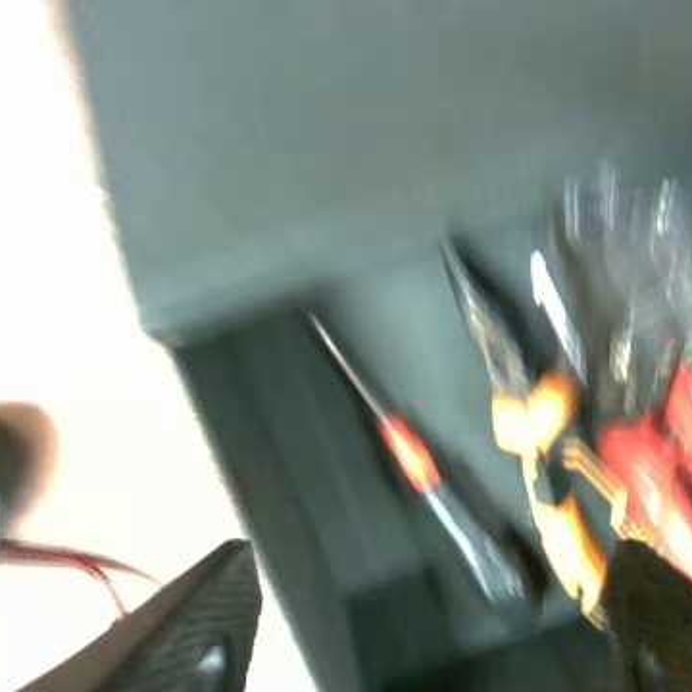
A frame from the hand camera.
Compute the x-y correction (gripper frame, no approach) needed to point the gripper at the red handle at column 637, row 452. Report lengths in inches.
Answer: 2.8 inches to the right, then 2.3 inches down.
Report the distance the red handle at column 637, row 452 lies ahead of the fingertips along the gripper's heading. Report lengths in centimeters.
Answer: 11.3 centimeters.
